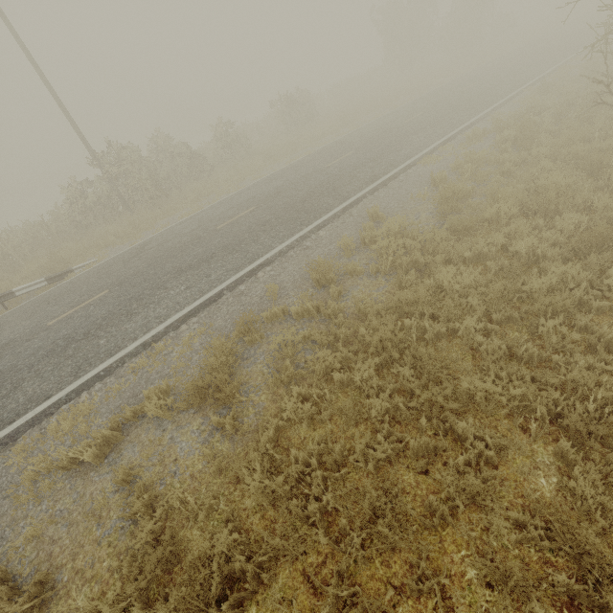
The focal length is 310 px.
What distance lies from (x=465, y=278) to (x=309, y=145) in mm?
17095

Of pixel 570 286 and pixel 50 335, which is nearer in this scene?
pixel 570 286

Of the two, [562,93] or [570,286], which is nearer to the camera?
[570,286]

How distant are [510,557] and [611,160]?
337 inches

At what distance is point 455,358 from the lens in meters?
4.68

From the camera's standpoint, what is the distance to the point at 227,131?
20875 mm

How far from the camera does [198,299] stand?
7.75 meters

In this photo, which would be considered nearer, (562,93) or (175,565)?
(175,565)

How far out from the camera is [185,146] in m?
20.4

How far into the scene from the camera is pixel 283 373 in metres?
5.29

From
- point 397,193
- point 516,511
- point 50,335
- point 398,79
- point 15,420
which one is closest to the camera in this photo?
point 516,511

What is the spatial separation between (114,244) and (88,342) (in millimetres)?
8345

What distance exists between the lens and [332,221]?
9469mm

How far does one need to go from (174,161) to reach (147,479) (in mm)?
19438

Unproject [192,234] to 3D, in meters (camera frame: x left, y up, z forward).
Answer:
(4.24, 2.70, 11.44)

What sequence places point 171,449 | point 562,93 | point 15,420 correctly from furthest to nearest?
point 562,93
point 15,420
point 171,449

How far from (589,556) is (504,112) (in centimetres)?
1605

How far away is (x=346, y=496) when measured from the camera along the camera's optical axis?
3551mm

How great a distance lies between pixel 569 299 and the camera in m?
4.63

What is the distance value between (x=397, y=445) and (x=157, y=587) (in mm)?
3245

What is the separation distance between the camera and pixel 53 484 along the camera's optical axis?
4.80 m
